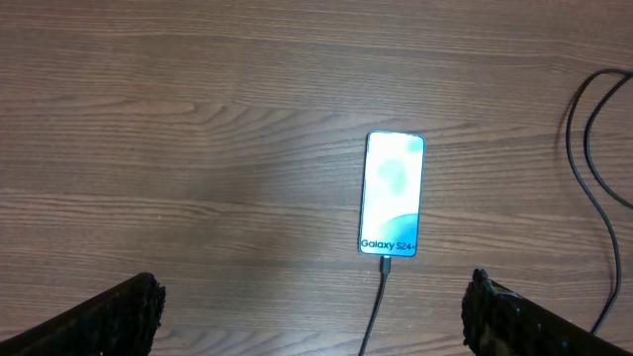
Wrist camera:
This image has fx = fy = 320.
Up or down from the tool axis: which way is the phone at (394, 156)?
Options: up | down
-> down
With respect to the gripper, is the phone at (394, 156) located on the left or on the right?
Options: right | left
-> right
